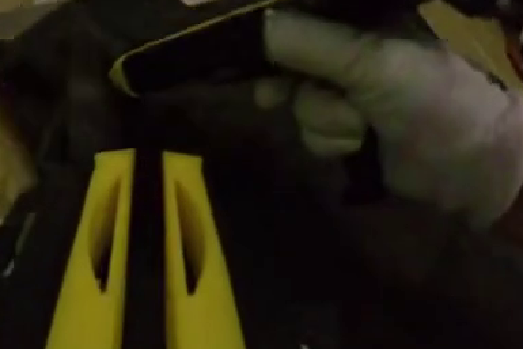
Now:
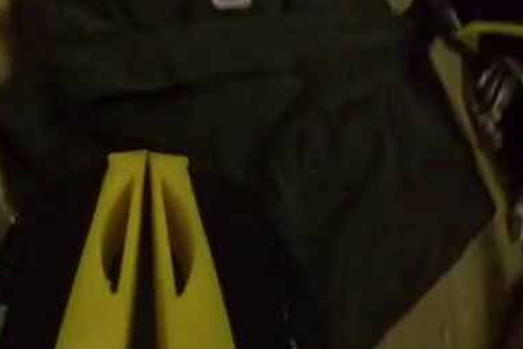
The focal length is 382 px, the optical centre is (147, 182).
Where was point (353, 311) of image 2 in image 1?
[399, 298]
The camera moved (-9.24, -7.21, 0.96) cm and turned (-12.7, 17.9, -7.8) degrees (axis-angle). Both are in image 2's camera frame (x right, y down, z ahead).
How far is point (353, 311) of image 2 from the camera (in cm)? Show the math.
Same point in image 1: (399, 298)
Lens distortion: too large to triangulate
Depth by eye ≈ 31.5 cm
